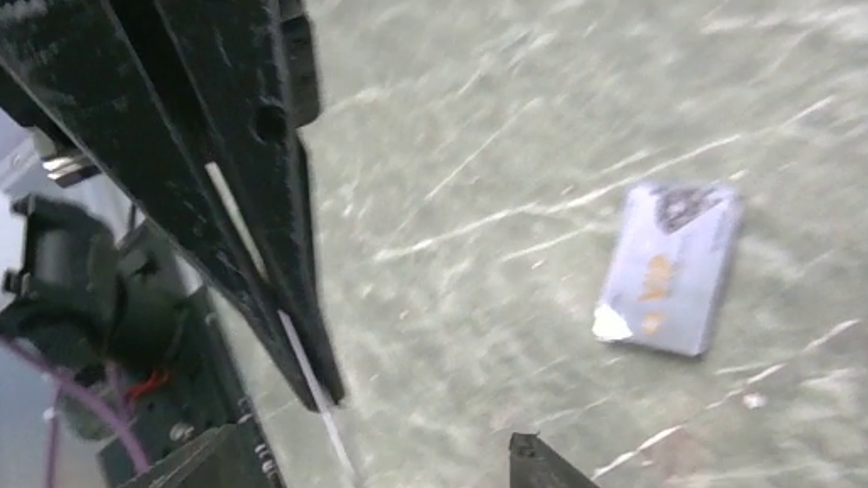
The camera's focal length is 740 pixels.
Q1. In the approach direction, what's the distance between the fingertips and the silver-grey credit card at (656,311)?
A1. 7.4 inches ahead.

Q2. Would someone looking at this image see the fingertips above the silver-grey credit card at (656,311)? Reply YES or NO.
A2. NO.

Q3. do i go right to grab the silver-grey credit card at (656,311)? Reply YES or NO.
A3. YES

